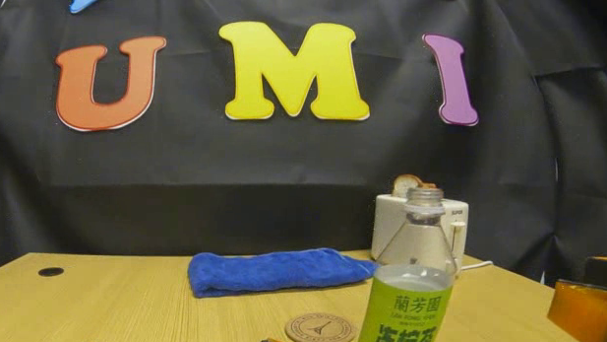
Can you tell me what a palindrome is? A palindrome is a word or phrase that reads the same forwards and backwards, such as 'level'.
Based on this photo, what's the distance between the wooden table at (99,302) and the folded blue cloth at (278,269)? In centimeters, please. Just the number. 30.6
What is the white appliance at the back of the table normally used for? Toasting bread.
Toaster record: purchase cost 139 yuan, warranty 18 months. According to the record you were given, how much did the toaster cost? The toaster cost 139 yuan.
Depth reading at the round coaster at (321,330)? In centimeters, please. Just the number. 34.5
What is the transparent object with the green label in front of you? It is a bottle without a cap.
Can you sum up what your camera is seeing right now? I see a light wooden table holding an uncapped bottle with a green label, a folded blue cloth, a round coaster and a white toaster with bread in it, in front of a black backdrop with colourful letters.
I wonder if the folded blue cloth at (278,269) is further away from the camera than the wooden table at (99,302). yes
